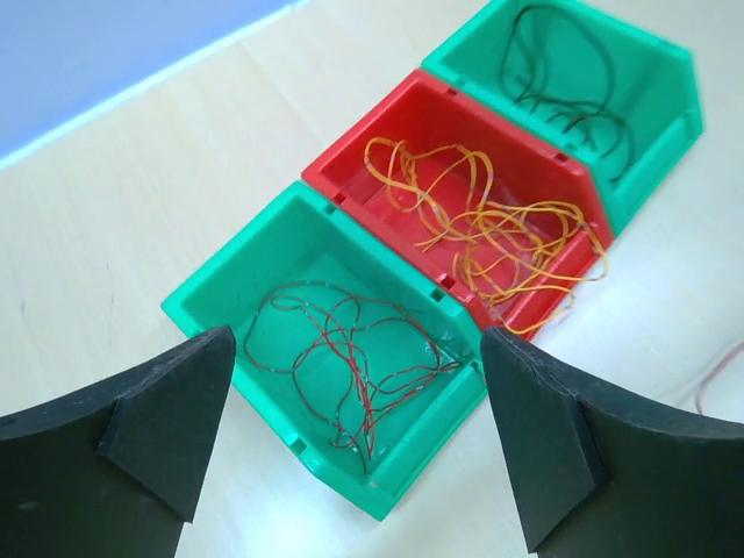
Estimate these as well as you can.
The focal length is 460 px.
For a two-finger grasp, how wide is the green plastic bin near <300, 238>? Measure in cm. Return JSON.
=> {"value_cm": 11.8}
The green plastic bin near <300, 238> — real length? Measure in cm. Return JSON.
=> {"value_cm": 18.1}
Please determine how far apart the red plastic bin near <424, 113> and the green plastic bin near <300, 238> are. Measure in cm. Return JSON.
=> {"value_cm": 13.1}
Could you estimate how far the green plastic bin near <300, 238> is from the camera? Measure in cm. Return JSON.
=> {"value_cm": 32.9}
